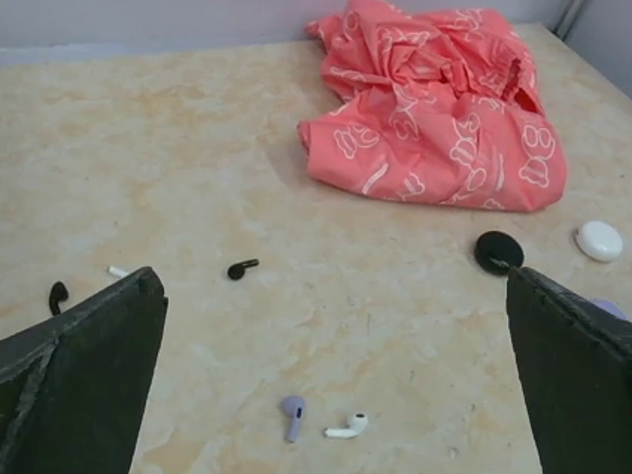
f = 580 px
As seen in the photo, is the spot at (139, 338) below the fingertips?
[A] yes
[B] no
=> [A]
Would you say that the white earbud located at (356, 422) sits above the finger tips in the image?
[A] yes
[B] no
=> [B]
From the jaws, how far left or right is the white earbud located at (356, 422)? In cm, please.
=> right: 1.6 cm
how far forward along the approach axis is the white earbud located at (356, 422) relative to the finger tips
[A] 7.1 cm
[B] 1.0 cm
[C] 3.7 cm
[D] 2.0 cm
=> [A]
